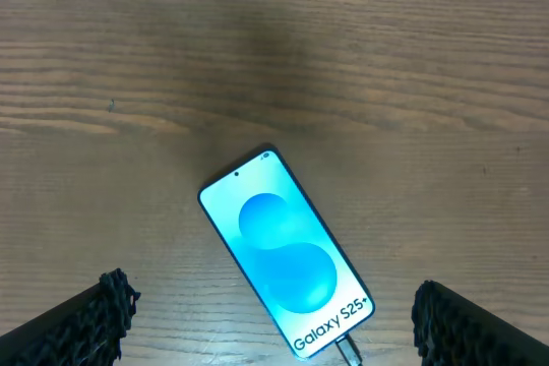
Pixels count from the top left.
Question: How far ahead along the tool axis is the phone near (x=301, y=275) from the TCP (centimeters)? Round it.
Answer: 13 cm

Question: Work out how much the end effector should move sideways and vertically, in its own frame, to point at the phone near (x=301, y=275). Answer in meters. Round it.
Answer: Right by 0.02 m / down by 0.11 m

